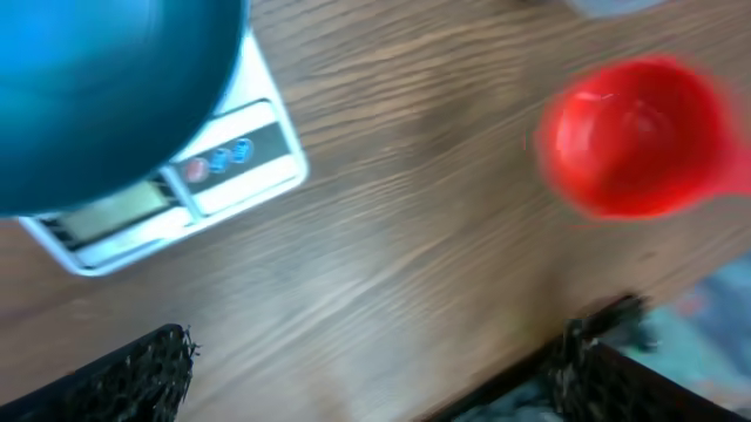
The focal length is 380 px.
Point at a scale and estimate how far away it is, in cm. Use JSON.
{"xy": [241, 164], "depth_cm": 23.6}
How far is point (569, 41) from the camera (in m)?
0.320
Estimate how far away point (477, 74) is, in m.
0.298
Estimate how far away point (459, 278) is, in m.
0.362
